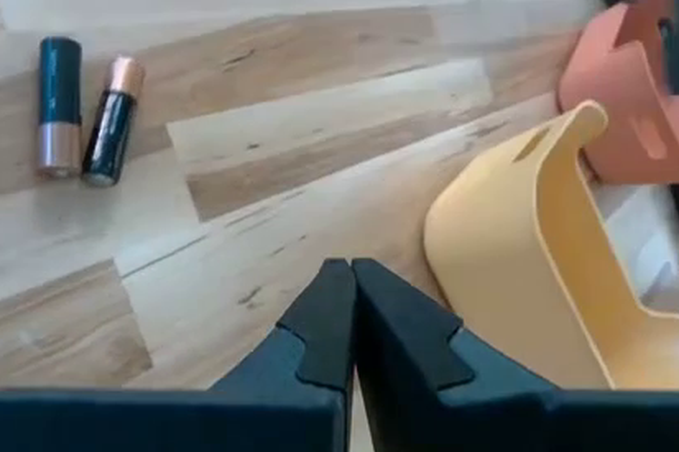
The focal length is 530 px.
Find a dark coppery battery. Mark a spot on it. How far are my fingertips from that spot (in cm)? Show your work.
Where the fingertips would meet: at (359, 284), depth: about 11.0 cm
Dark coppery battery: at (106, 147), depth: about 19.2 cm
Forward = object depth - fingertip depth = 19.2 - 11.0 = 8.2 cm
Right of the fingertips: about -8.4 cm
Down from the fingertips: about -3.5 cm
Total distance = sqrt(forward^2 + right^2 + down^2) = sqrt(8.2^2 + (-8.4)^2 + (-3.5)^2) = 12.2 cm
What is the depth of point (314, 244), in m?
0.261
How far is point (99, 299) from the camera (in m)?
0.190
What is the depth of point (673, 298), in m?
0.575
